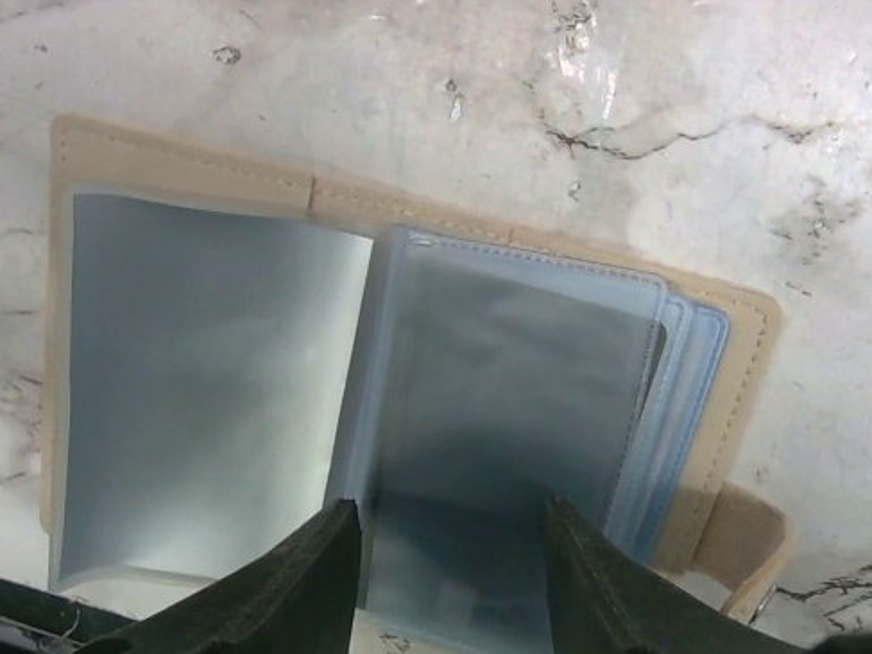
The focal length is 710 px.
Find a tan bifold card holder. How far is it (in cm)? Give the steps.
Position in the image: (280, 339)
Opposite edges: (370, 610), (445, 209)
Apparent size = √((445 − 370)² + (610 − 209)²) = 408 px
Physical size ≈ 9.4 cm
Depth = focal length × physical size ÷ apparent size = 710 × 9.4 ÷ 408 = 16.4 cm
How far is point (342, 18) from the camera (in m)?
0.14
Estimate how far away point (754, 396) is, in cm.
14.9
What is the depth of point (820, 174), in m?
0.14
